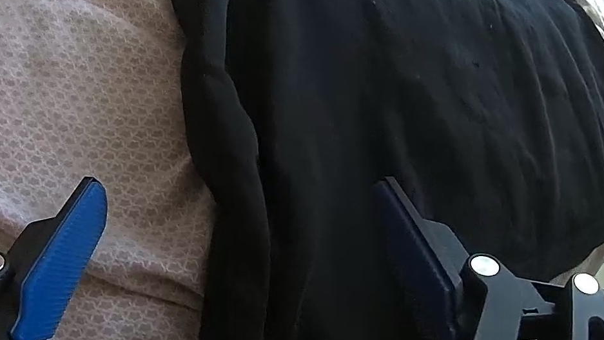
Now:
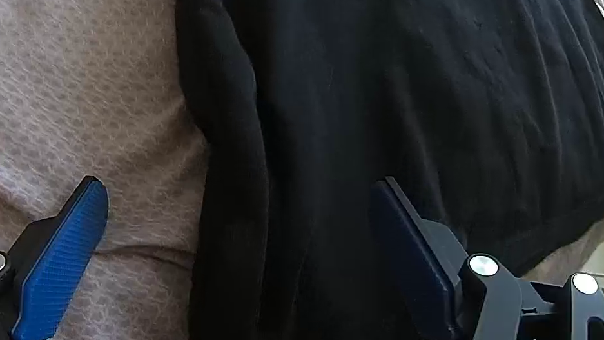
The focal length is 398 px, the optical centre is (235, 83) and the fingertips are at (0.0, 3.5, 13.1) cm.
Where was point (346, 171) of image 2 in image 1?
[344, 220]
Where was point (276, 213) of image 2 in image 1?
[278, 261]
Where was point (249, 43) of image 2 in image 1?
[250, 106]
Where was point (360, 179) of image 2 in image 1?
[358, 224]
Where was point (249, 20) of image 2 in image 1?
[251, 80]
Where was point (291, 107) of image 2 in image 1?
[291, 164]
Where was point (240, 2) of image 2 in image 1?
[242, 62]
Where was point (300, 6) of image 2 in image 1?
[300, 61]
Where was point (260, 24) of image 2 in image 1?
[262, 82]
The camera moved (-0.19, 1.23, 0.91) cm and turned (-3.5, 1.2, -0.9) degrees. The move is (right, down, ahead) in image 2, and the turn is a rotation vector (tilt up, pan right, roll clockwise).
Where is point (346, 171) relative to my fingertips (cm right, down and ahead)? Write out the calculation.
In image 1: (344, 220)
Lens distortion: too large to triangulate
Depth ≈ 13.8 cm
Right of the camera ≈ 4.0 cm
Down from the camera ≈ 3.2 cm
From the fingertips = (right, down, depth) − fingertips = (4.0, 3.2, 13.8) − (0.0, 3.5, 13.1) = (4.0, -0.3, 0.7) cm
Would the fingertips close on that exact spot? maybe
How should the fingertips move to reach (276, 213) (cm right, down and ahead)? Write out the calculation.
In image 1: (278, 261)
Lens distortion: too large to triangulate
Depth ≈ 12.2 cm
Right of the camera = (x − centre x) × depth ÷ focal length = (276 − 235) × 12.2 ÷ 398 = 1.3 cm
Down from the camera = (y − centre y) × depth ÷ focal length = (213 − 83) × 12.2 ÷ 398 = 4.0 cm
From the fingertips = (right, down, depth) − fingertips = (1.3, 4.0, 12.2) − (0.0, 3.5, 13.1) = (1.3, 0.5, -0.9) cm
Would the fingertips close on that exact spot? yes
